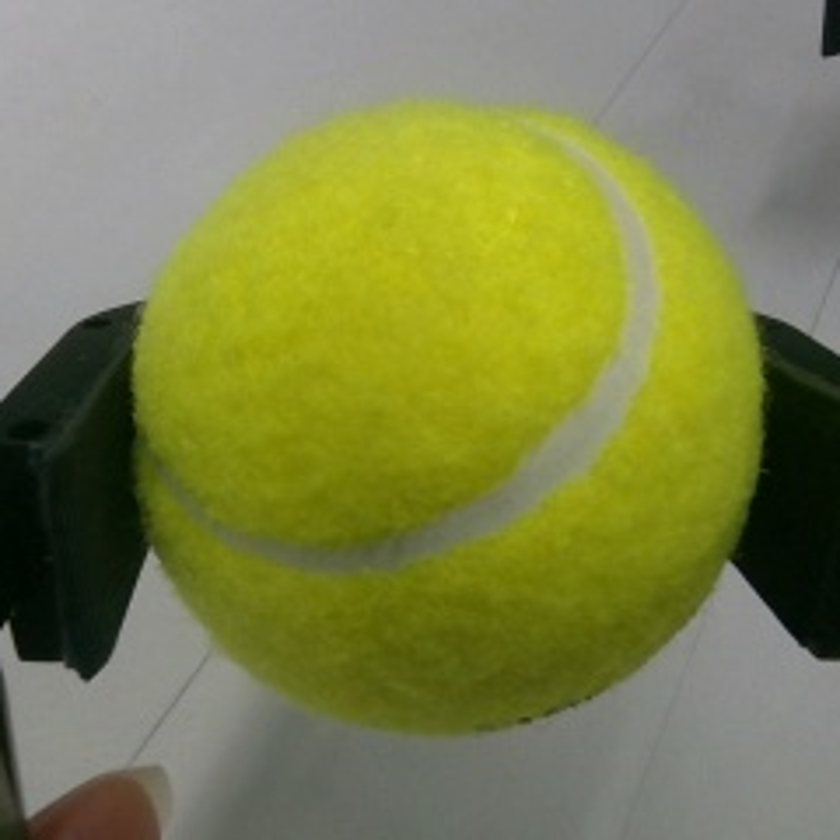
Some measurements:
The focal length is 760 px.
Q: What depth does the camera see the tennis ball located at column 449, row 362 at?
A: Roughly 6.3 centimetres
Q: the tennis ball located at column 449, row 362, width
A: Roughly 6.3 centimetres
